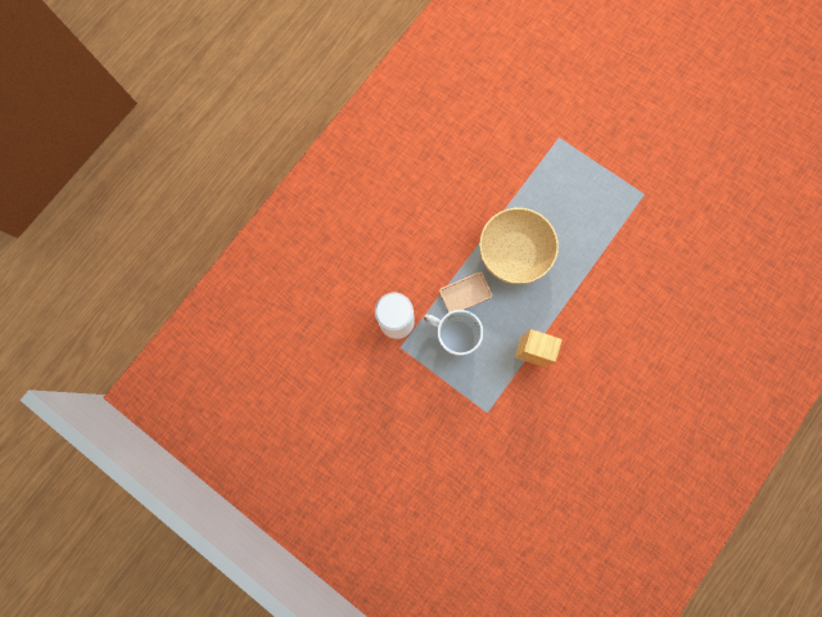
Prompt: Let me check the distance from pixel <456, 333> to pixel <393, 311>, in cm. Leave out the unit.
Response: 16.5

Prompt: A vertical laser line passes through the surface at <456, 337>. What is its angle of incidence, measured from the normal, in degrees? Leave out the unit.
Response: 0

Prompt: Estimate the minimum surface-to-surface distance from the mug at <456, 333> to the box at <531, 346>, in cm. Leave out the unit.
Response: 7.2

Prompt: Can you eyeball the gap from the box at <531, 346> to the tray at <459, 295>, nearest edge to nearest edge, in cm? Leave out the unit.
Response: 9.2

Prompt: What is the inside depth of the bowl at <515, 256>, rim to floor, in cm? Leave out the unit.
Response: 5.6

